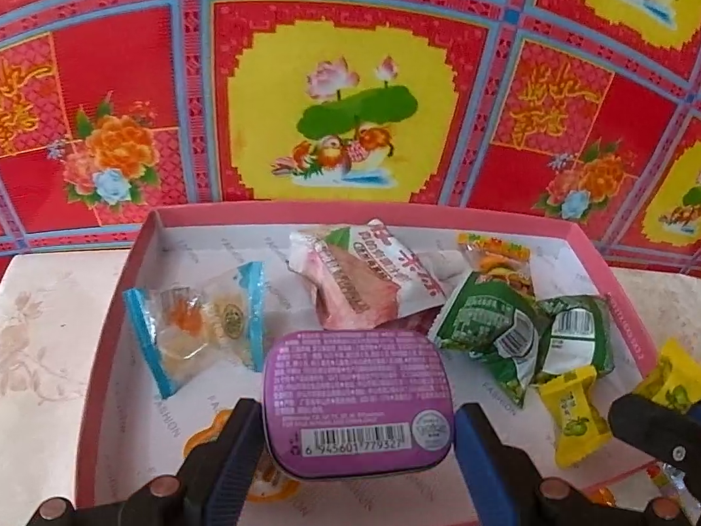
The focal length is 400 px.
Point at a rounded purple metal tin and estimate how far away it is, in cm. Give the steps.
Pixel: (356, 397)
Opposite edges: (263, 408), (452, 398)
Span in the image = √((452 − 263)² + (408 − 398)²) = 189 px
Actual span ≈ 5.8 cm
Distance from the camera = focal length × actual span ÷ span in the image = 400 × 5.8 ÷ 189 = 12.3 cm
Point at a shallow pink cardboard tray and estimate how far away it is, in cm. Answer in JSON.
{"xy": [108, 349], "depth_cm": 14.9}
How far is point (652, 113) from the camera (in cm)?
18.1
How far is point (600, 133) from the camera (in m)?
0.20
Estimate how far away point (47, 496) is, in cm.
12.3
